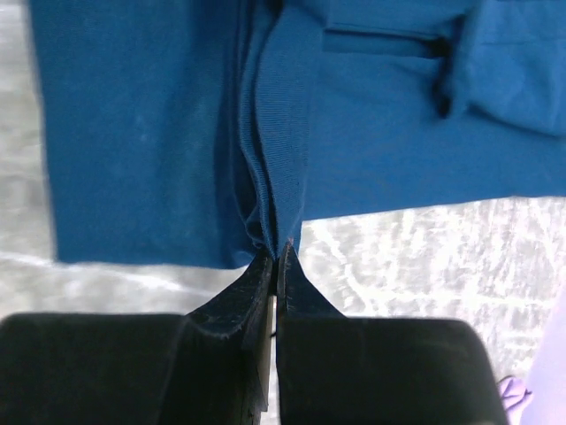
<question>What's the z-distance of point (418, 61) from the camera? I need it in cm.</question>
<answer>21.2</answer>
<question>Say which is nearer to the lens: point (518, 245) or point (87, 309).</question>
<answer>point (87, 309)</answer>
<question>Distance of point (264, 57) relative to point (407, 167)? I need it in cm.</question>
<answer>13.8</answer>
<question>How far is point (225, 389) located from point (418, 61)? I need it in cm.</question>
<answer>21.7</answer>
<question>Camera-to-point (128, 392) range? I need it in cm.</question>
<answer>3.0</answer>
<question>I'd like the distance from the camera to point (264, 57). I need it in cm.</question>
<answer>15.2</answer>
